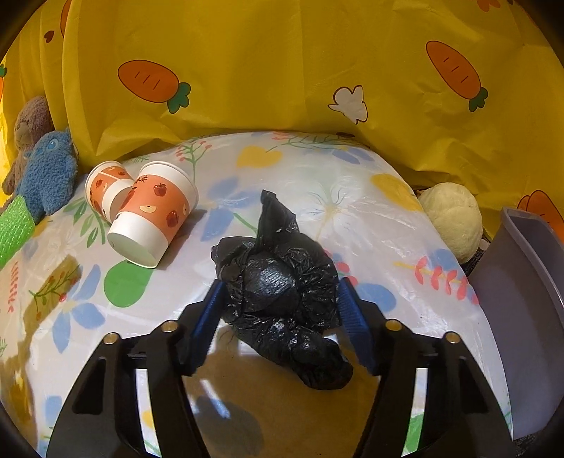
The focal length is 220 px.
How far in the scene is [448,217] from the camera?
247 mm

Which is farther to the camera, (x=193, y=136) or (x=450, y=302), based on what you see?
(x=193, y=136)

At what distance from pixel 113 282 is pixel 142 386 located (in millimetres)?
106

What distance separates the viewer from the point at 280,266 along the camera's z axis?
0.108m

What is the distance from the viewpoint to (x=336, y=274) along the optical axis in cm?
10.9

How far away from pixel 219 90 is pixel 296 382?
1.211 ft

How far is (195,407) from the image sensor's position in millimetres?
93

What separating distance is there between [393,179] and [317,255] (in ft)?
0.667

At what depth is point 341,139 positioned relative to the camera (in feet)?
1.043

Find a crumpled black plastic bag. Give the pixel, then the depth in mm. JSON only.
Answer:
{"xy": [282, 292], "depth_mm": 104}

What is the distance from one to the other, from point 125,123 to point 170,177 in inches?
10.83

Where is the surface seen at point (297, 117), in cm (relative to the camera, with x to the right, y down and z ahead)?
(2.5, -16.8, 29.2)

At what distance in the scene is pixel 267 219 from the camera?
121 mm

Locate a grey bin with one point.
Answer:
[521,302]

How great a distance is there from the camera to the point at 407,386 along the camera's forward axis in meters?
0.043

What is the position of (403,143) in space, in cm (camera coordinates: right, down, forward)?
(21.2, -15.1, 31.1)

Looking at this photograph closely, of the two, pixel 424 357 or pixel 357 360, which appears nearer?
pixel 424 357

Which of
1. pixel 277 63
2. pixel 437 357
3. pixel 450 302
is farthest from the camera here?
pixel 277 63

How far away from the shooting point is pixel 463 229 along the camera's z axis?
0.762ft

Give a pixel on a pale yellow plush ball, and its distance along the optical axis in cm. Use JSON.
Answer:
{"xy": [452, 218], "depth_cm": 24.2}
